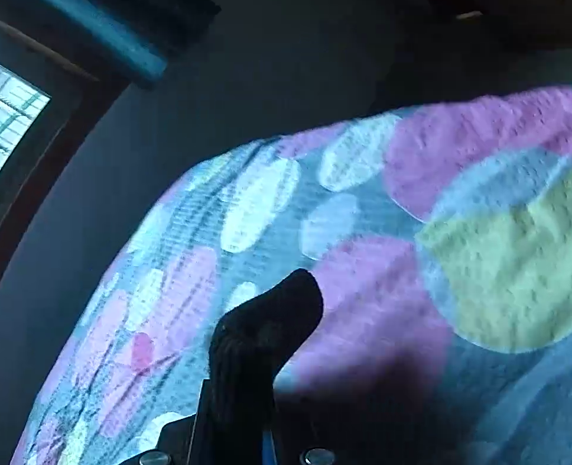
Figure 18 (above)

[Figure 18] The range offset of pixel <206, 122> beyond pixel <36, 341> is 264 mm.
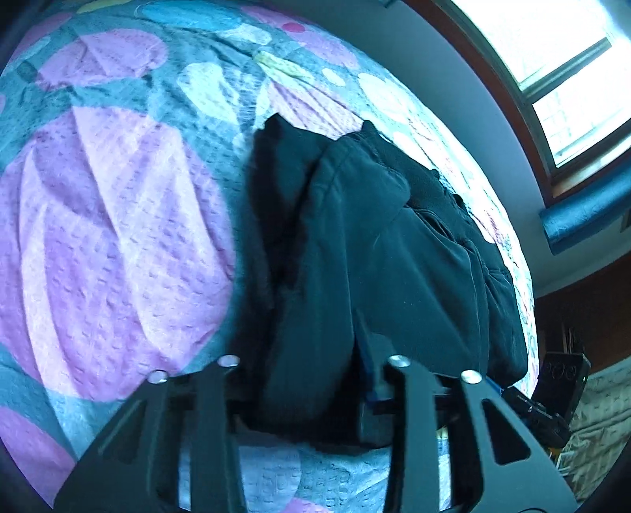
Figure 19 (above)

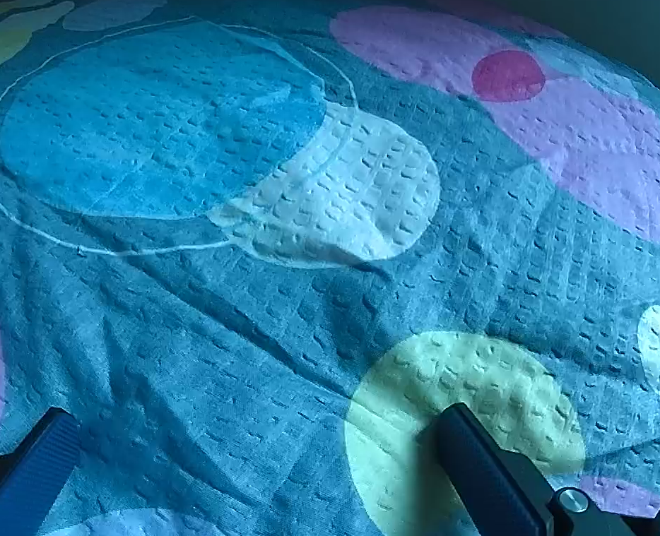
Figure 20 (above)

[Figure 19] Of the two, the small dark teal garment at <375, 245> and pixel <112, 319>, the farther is the small dark teal garment at <375, 245>.
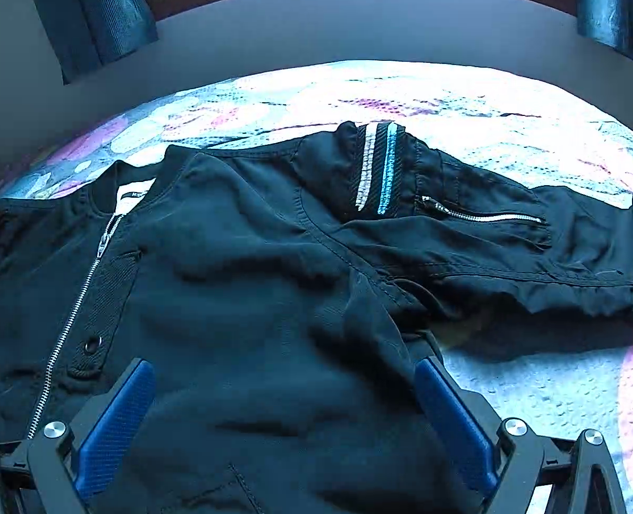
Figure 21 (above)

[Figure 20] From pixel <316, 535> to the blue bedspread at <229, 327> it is 56 mm.
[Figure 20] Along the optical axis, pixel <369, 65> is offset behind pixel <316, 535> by 116 mm.
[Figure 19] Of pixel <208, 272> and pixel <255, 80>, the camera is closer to pixel <208, 272>.
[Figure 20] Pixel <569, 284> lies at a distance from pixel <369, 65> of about 137 mm.
